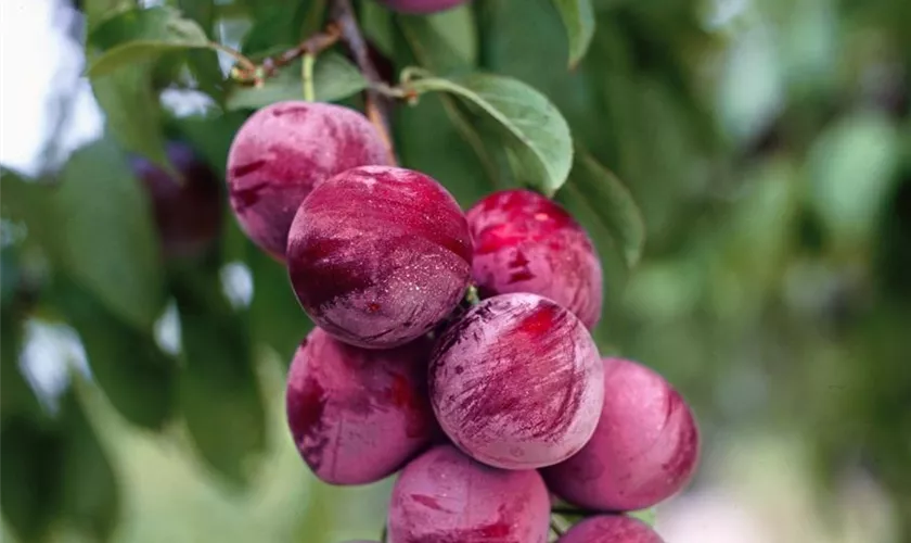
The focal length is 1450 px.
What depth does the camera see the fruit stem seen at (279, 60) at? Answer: 0.366m
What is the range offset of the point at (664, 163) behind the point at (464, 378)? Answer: 0.253m
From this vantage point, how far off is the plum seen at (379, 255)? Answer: 0.294m
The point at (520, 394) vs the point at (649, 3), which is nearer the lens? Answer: The point at (520, 394)
